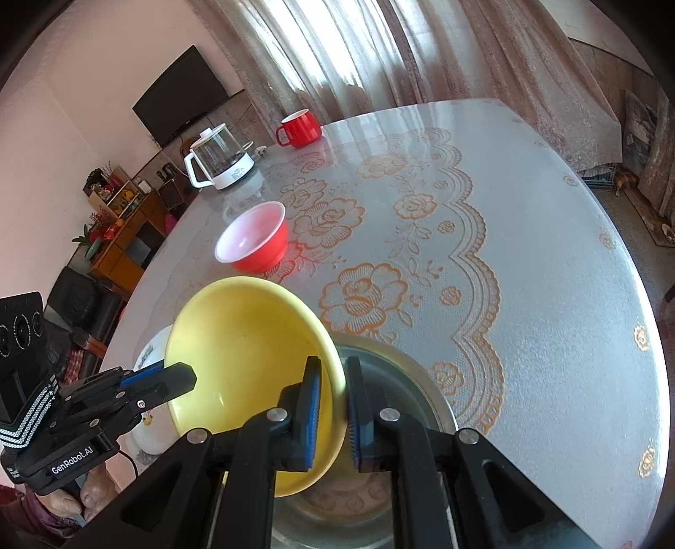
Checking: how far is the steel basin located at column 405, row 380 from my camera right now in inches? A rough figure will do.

6 in.

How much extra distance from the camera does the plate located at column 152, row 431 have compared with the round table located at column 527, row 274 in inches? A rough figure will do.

2 in.

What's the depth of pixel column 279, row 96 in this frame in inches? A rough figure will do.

55 in.

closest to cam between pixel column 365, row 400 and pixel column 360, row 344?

Pixel column 365, row 400.

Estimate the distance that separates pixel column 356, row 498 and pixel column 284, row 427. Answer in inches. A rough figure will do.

6 in.

